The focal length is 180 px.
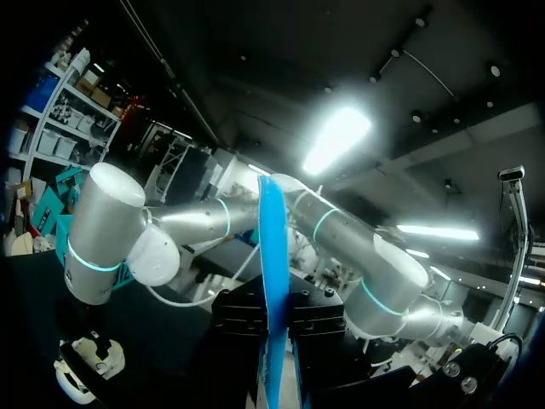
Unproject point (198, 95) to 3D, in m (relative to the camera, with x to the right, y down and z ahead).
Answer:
(-1.863, -2.694, 3.321)

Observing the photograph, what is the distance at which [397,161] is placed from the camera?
252.1 centimetres

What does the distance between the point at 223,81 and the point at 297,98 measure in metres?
1.649

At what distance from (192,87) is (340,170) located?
13.445 ft

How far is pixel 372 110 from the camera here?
2.088 m

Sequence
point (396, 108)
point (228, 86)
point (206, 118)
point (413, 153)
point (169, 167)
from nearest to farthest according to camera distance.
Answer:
point (396, 108), point (413, 153), point (228, 86), point (169, 167), point (206, 118)

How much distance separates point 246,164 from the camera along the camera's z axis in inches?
253.29

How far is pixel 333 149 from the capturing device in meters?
2.692

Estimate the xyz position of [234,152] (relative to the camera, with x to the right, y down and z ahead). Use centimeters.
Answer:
(-161.0, -212.9, 634.7)

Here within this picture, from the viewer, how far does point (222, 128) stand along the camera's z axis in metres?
4.960

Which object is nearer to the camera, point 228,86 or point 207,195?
point 207,195

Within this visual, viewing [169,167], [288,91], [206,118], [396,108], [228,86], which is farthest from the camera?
[206,118]

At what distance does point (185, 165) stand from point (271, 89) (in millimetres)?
2157

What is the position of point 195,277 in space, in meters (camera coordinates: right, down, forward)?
(-0.668, 0.544, 1.280)

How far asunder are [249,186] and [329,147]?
13.436 feet

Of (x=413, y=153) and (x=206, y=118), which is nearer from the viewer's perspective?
(x=413, y=153)

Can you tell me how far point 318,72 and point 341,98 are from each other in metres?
0.543

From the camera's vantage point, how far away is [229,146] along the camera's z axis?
19.599 feet

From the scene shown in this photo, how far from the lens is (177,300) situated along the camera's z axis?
604 mm

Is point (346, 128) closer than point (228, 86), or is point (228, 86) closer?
point (346, 128)

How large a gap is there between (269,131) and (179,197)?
3.386 meters

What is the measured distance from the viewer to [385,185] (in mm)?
3623

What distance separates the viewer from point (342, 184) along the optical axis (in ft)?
14.907
